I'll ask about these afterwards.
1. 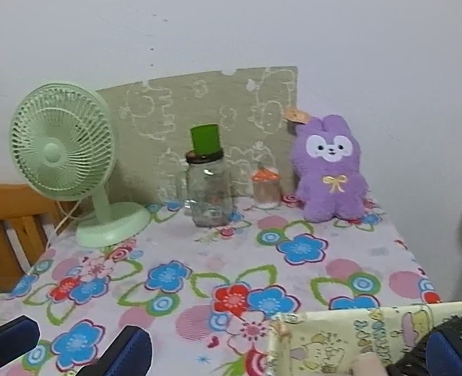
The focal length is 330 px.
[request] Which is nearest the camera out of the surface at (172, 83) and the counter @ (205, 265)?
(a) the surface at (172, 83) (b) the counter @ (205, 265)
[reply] (b)
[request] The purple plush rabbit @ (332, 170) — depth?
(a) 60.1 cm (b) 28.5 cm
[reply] (a)
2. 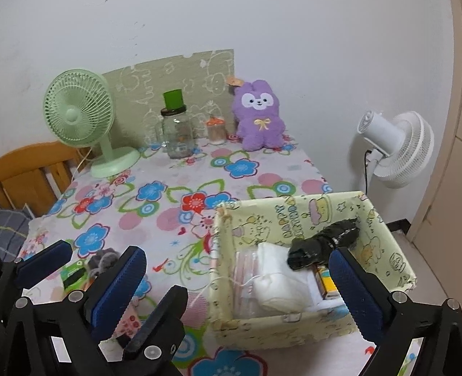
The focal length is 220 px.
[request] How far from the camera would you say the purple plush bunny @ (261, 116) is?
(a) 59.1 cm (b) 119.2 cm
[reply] (a)
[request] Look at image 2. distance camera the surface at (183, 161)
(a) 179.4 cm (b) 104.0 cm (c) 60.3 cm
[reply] (c)
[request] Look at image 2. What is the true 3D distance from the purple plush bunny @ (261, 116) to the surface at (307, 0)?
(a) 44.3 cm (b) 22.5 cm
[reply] (a)
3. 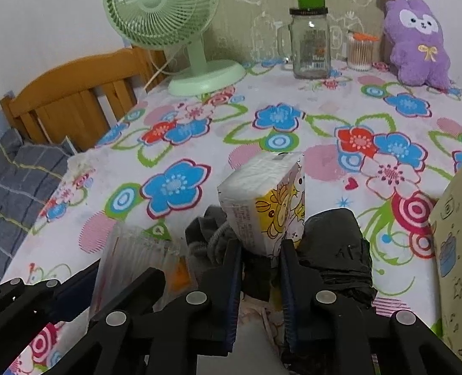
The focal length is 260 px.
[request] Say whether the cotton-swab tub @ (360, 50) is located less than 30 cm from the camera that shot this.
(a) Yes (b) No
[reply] (b)
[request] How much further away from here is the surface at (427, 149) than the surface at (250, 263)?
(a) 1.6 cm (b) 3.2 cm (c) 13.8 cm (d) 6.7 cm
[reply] (c)
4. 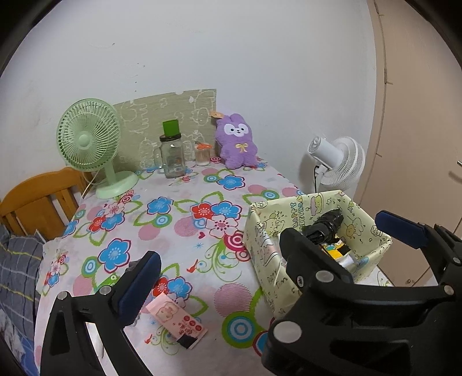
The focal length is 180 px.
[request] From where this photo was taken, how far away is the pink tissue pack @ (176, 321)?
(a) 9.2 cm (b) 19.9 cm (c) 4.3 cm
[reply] (b)
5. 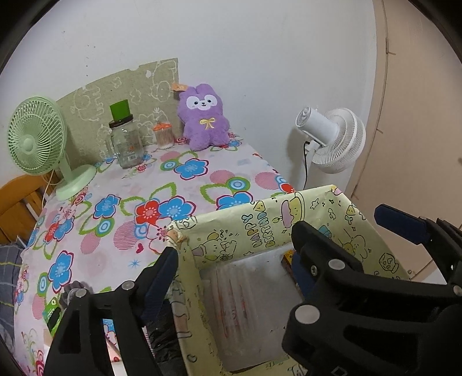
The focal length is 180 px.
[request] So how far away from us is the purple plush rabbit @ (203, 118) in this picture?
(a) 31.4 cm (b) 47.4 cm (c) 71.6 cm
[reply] (b)
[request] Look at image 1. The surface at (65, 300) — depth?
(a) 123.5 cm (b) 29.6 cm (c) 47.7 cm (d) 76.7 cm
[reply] (c)
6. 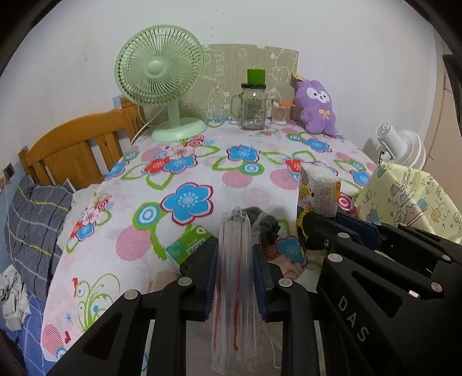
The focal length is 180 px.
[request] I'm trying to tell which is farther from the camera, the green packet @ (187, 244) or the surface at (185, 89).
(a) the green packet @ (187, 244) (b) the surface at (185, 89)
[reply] (b)
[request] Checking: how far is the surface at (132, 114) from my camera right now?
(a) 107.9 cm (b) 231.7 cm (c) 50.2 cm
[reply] (c)
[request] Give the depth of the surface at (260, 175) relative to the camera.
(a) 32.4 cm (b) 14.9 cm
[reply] (a)
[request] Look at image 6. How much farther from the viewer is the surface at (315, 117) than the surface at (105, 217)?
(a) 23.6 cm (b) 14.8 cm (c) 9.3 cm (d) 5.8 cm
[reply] (a)
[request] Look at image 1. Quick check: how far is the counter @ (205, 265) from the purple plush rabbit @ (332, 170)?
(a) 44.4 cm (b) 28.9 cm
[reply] (b)
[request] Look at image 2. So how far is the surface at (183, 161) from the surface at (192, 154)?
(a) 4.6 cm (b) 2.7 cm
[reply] (a)
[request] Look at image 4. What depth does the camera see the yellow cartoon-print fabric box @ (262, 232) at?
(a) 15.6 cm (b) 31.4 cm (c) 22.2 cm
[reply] (c)
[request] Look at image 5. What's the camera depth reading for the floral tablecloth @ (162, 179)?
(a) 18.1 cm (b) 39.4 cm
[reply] (b)
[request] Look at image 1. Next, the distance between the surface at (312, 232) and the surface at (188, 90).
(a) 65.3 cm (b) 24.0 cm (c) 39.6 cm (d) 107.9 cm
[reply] (c)
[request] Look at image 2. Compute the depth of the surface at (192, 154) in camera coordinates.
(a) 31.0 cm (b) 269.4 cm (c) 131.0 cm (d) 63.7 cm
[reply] (d)
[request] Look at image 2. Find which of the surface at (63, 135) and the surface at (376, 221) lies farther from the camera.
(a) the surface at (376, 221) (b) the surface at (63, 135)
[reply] (b)
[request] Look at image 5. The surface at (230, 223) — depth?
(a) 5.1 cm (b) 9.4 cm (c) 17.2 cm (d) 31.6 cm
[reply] (c)
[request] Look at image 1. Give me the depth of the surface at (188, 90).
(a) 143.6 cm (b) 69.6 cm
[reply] (b)
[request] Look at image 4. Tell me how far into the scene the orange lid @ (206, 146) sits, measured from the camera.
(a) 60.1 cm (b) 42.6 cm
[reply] (a)
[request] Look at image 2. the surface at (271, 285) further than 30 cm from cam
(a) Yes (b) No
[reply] (b)
